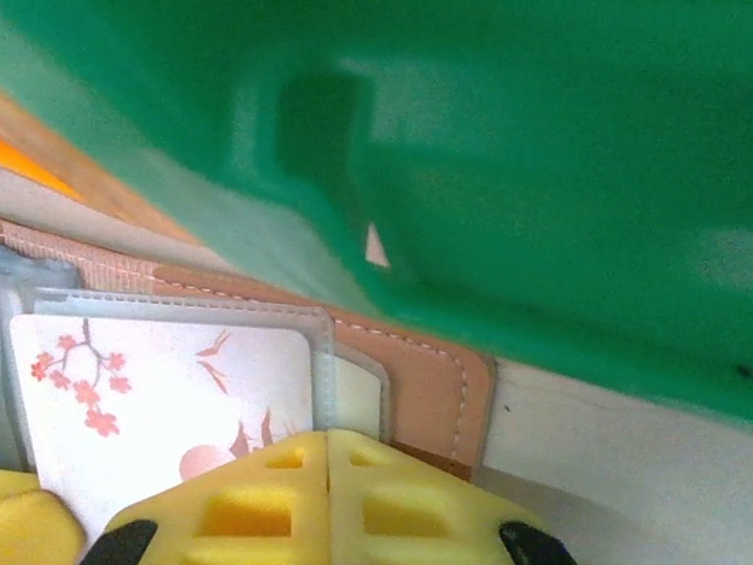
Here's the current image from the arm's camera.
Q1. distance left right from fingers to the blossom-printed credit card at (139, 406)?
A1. Left 34 millimeters.

